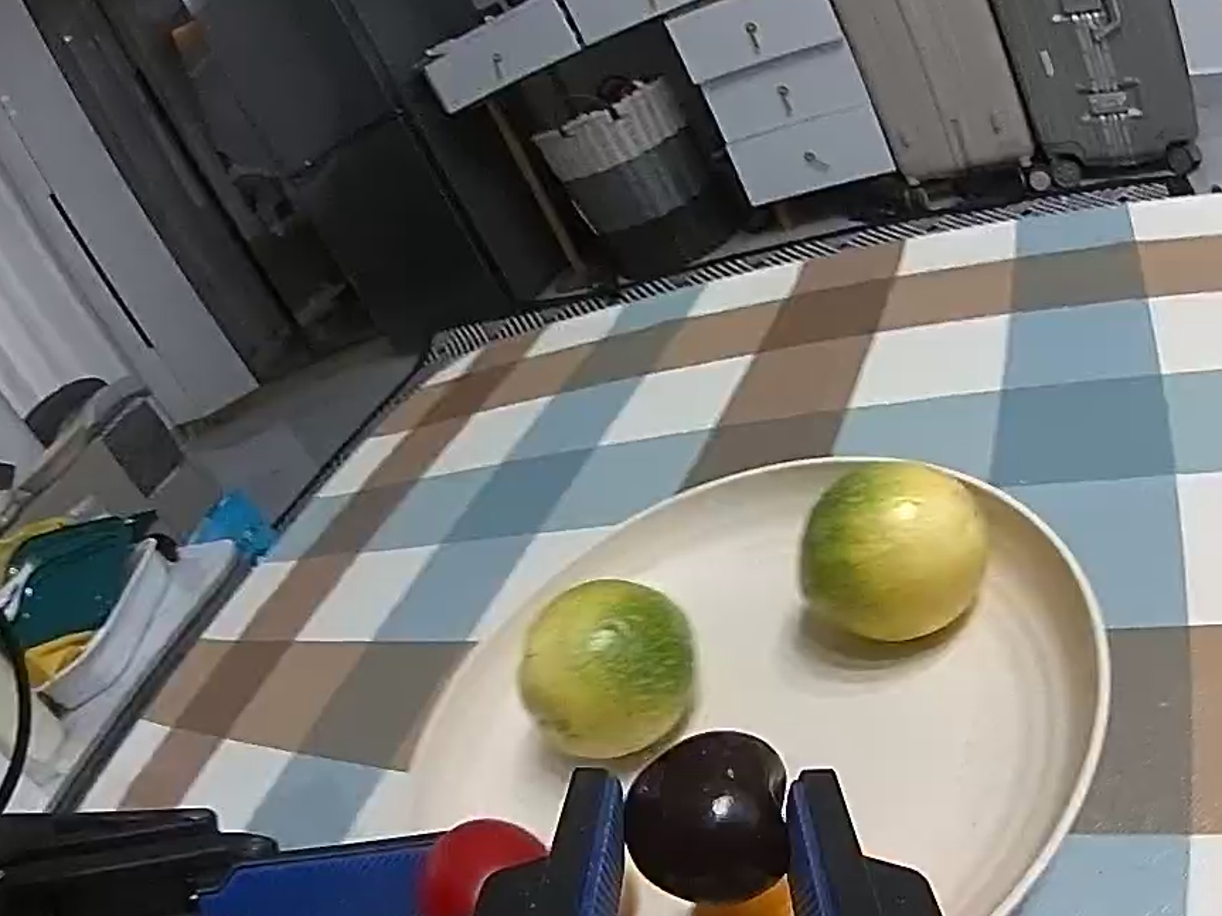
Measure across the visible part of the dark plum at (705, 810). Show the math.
Physical size ~ 2.4 cm
Opposite edges: (705, 732), (705, 902)
Apparent size = 902 - 732 = 170 px
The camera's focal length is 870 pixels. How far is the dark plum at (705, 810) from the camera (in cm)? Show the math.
Distance = focal length * physical size / apparent size = 870 * 2.4 / 170 = 12.3 cm
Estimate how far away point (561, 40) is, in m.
1.645
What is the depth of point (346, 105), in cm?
188.5
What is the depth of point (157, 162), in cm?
232.4
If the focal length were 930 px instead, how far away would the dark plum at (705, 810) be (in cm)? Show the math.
Distance = focal length * physical size / apparent size = 930 * 2.4 / 170 = 13.1 cm
